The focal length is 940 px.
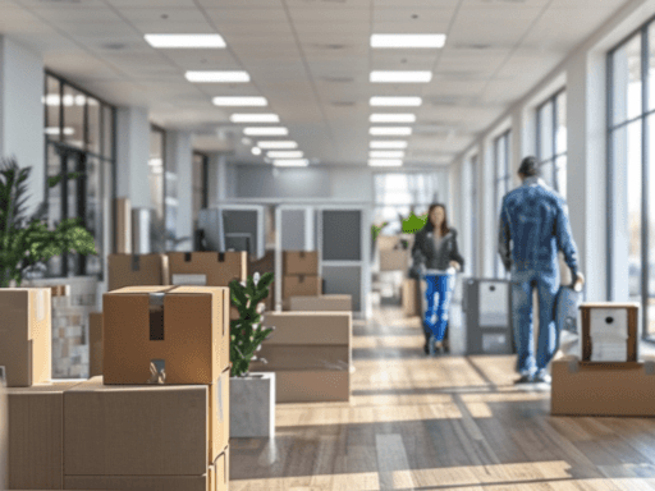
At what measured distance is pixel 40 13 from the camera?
7721 millimetres

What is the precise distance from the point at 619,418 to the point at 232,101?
26.6ft

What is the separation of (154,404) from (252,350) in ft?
7.06

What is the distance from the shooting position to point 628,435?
192 inches

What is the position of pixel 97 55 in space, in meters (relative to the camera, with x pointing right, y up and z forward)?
(-2.26, 1.87, 9.42)

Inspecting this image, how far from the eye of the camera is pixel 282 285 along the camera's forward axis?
11.6 metres

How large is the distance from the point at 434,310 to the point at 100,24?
4.03 m

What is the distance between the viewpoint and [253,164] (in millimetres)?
21475

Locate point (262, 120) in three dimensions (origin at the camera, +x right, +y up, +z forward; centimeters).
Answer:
(-97, 187, 1419)

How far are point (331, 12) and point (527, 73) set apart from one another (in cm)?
355

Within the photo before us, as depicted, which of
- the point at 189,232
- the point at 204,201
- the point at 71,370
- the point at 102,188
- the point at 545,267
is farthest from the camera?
the point at 204,201

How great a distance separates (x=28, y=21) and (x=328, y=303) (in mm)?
3559

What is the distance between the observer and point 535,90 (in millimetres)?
11162

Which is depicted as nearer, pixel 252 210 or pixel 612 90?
pixel 612 90

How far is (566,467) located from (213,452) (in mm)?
1910

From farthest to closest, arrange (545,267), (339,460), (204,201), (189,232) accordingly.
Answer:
(204,201)
(189,232)
(545,267)
(339,460)

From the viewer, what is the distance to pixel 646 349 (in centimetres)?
752

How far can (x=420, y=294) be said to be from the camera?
1272 cm

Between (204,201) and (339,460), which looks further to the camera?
(204,201)

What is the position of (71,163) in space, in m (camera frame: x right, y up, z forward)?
(-2.99, 0.96, 11.14)

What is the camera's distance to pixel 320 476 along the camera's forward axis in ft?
13.2

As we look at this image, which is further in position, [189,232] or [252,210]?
[189,232]

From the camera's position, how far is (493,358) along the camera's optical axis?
881 centimetres
